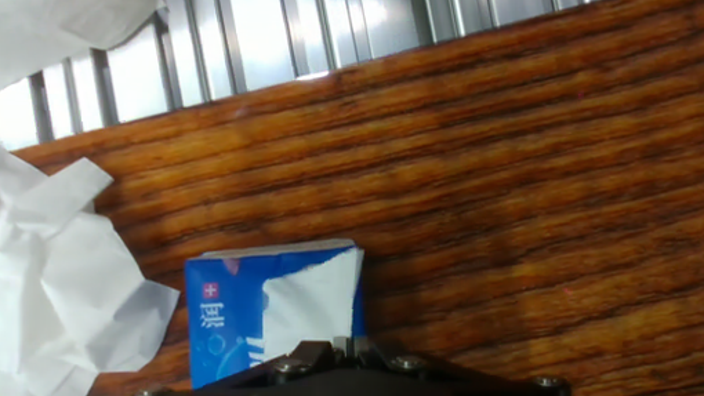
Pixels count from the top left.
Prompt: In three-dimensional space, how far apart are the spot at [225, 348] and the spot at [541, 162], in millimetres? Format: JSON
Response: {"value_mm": 212}

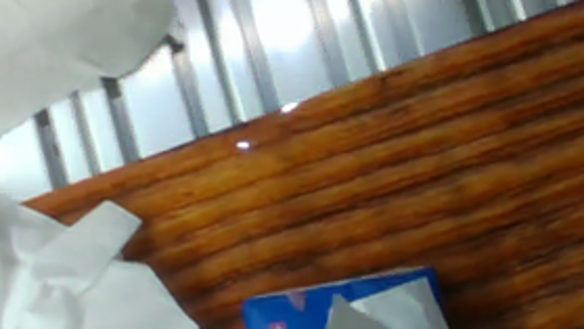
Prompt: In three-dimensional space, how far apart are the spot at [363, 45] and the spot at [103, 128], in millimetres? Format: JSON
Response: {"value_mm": 146}

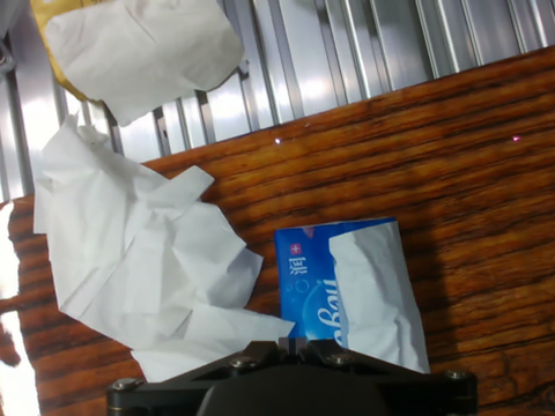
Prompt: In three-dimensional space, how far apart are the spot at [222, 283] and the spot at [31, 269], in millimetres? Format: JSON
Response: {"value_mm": 167}

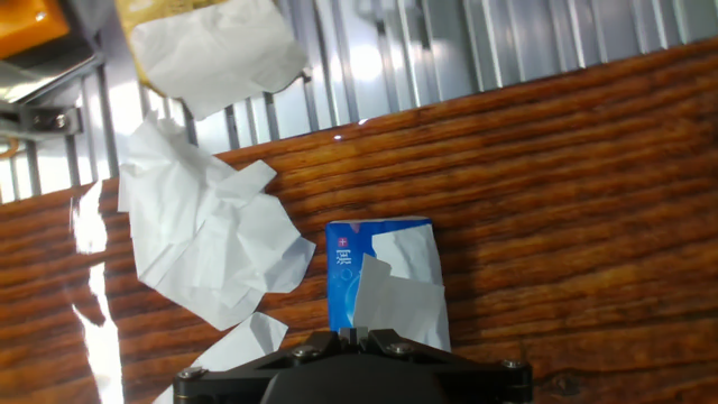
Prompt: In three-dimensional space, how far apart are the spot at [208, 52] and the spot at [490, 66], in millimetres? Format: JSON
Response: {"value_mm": 259}

